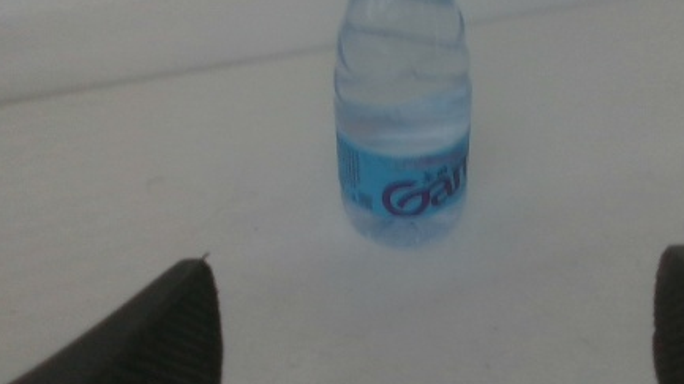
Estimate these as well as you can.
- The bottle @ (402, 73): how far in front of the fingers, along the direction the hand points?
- 18.6 cm
